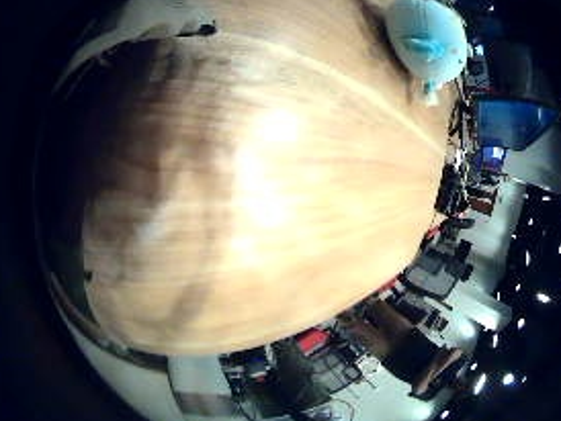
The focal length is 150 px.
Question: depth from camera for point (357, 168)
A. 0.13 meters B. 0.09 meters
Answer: A. 0.13 meters

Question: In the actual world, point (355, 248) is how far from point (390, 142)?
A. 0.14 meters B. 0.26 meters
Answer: A. 0.14 meters

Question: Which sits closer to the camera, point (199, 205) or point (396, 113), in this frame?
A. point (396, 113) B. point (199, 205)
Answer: B. point (199, 205)

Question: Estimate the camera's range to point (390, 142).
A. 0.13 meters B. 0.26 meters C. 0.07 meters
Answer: A. 0.13 meters

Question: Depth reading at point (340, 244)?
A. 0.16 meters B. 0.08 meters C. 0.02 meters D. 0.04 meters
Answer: A. 0.16 meters

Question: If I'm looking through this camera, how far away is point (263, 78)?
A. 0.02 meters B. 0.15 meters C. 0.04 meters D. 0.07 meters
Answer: D. 0.07 meters

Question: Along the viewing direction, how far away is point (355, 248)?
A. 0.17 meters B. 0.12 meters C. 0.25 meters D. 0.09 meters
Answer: A. 0.17 meters

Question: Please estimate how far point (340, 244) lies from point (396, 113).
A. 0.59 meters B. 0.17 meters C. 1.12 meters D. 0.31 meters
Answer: B. 0.17 meters

